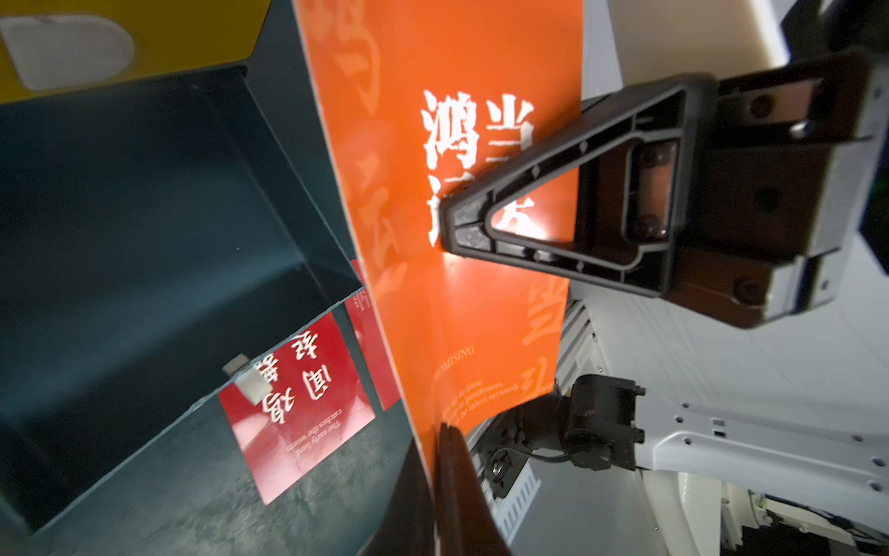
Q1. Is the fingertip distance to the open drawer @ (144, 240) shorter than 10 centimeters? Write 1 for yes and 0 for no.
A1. 0

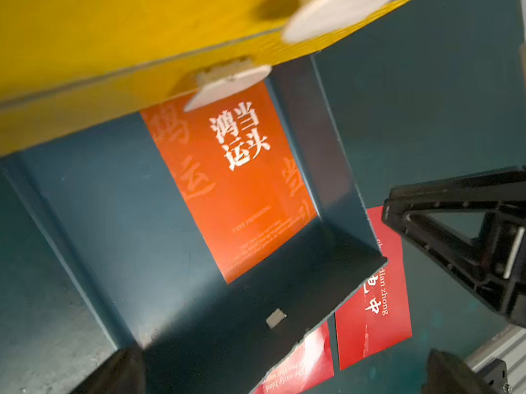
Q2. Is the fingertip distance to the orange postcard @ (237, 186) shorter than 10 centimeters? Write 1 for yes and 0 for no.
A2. 0

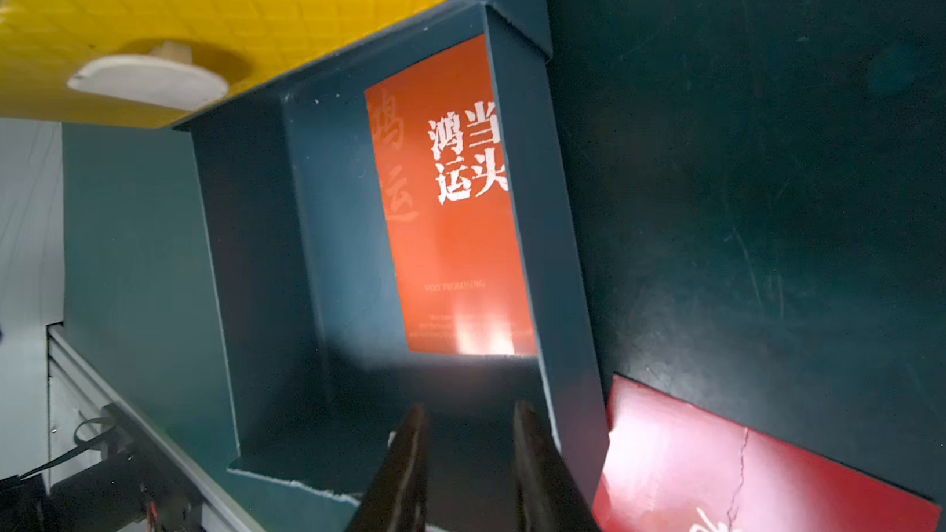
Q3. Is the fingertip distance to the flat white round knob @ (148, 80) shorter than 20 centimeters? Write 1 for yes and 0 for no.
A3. 1

